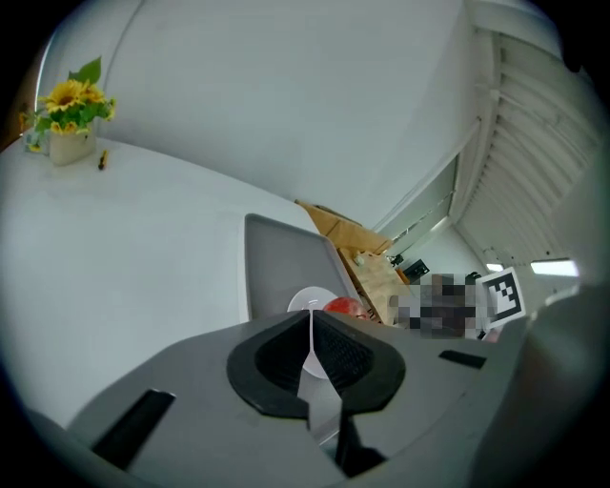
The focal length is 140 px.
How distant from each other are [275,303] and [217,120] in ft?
1.788

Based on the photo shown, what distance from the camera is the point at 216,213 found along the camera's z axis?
266mm

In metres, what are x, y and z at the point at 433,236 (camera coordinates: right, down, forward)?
(3.860, -0.177, 3.531)

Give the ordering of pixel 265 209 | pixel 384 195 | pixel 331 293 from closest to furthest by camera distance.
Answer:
1. pixel 331 293
2. pixel 265 209
3. pixel 384 195

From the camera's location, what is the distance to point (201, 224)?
0.228 metres

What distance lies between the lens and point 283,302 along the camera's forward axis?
0.213 meters

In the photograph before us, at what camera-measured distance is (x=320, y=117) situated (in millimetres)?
443

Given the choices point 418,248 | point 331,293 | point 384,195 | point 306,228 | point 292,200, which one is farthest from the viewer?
point 418,248

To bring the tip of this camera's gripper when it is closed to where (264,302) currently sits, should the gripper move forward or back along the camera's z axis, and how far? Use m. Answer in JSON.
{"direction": "forward", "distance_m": 0.083}

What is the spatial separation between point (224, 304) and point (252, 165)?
20.11 inches

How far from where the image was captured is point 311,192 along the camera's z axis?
2.378 ft

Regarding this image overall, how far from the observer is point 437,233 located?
11.369 feet

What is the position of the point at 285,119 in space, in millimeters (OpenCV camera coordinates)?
(-72, -432, 411)

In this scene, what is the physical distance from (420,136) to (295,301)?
3.807 ft

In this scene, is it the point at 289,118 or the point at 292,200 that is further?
the point at 292,200

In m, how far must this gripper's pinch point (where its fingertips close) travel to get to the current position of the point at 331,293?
0.178

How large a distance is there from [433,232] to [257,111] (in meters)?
5.115

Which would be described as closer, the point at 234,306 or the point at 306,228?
the point at 234,306

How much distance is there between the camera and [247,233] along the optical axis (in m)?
0.252

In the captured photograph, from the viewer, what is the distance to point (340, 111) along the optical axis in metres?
0.444

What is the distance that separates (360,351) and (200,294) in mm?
197

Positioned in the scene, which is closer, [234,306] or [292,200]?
[234,306]

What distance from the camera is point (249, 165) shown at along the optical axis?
493mm

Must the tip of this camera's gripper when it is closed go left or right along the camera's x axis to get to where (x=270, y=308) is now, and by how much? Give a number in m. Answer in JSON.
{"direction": "left", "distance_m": 0.059}

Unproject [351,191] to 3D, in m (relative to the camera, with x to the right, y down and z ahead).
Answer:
(0.278, -0.318, 0.835)

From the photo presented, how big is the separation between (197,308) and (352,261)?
1206mm

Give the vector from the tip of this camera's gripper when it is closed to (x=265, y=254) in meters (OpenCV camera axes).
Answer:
(-0.081, -0.033, 0.143)
